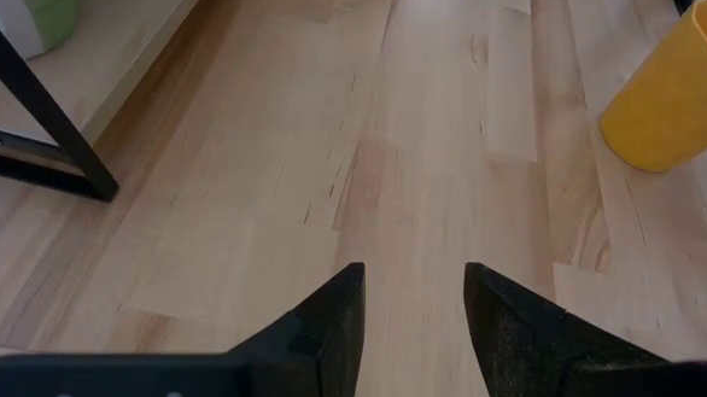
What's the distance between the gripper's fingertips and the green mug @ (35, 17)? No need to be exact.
~8 in
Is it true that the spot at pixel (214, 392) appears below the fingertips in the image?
yes
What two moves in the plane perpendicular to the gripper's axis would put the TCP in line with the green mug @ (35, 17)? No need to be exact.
left 7 in / up 3 in
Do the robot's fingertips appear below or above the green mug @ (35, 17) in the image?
below
